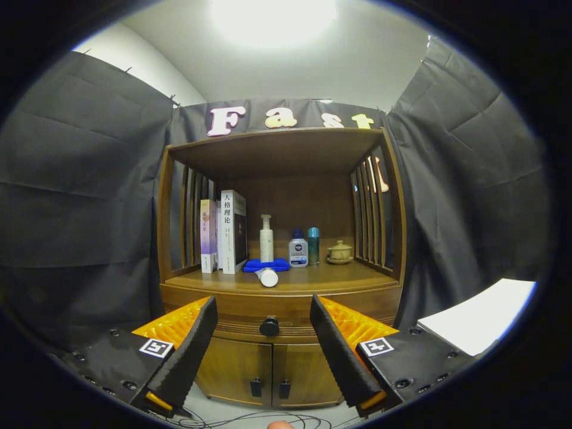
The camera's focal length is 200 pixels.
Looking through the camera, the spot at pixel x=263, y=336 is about 32.2 cm away.
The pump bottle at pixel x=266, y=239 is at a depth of 60.9 cm.
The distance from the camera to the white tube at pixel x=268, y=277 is 37.6 cm.
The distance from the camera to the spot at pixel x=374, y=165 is 49.7 cm.
